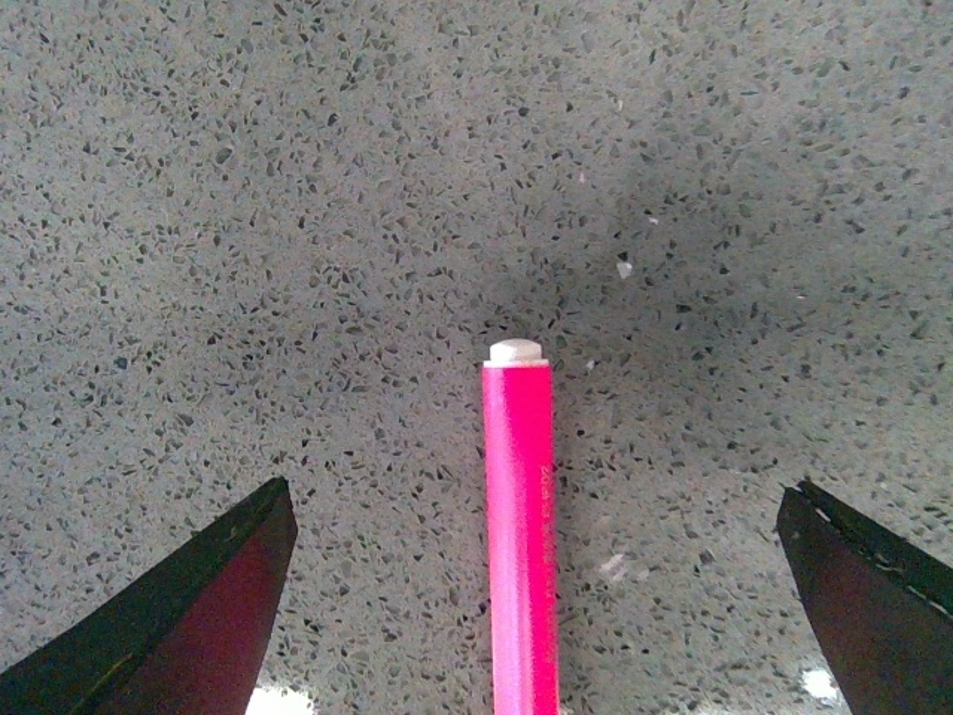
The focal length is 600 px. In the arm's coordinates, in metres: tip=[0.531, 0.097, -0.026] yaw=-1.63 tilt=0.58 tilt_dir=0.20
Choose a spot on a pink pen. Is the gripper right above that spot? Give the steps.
Pink pen: at (521, 522)
Going straight down, the gripper lands at: (536, 470)
Offset right in the picture: about -0.002 m
Offset up in the picture: about -0.012 m
Picture right, in the arm's axes = (cos(yaw), sin(yaw)) = (cos(-1.63), sin(-1.63)) = (-0.059, -0.998)
Picture up, in the arm's axes = (-sin(yaw), cos(yaw)) = (0.998, -0.059)
Move = offset right * picture right + offset up * picture up = -0.002 * (-0.059, -0.998) + (-0.012) * (0.998, -0.059) = (-0.012, 0.003) m
Target = tip + move = (0.531, 0.097) + (-0.012, 0.003) = (0.519, 0.100) m
Length of the move = sqrt((-0.012)^2 + 0.003^2) = 0.012 m
Lined up (within 0.02 m)? 0.012 < 0.02, so yes
